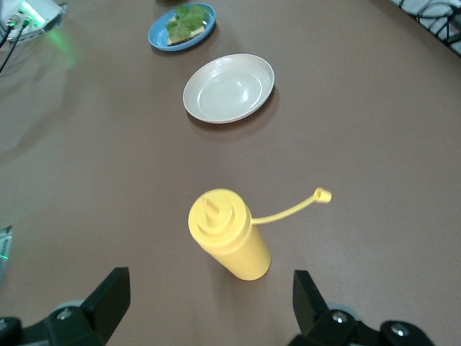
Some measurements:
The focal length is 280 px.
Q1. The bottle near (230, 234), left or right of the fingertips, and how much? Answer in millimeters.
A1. right 10 mm

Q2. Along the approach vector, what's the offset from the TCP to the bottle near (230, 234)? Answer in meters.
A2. approx. 0.10 m

